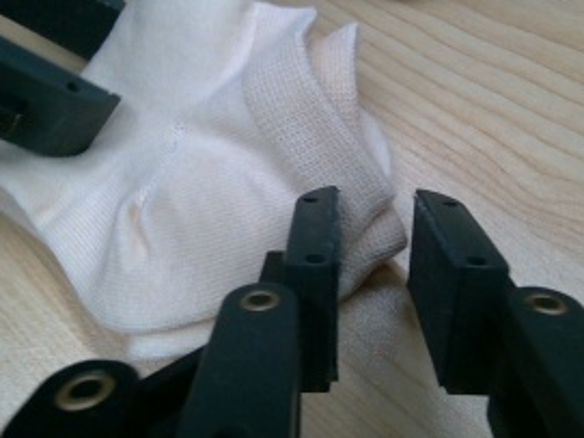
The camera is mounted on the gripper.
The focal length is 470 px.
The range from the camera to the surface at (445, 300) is 7 cm.
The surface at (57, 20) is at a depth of 14 cm.
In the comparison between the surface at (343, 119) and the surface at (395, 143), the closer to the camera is the surface at (343, 119).
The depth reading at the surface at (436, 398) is 10 cm.
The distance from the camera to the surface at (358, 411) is 10 cm.
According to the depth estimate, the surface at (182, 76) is 11 cm from the camera.
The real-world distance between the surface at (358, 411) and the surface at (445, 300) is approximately 4 cm.
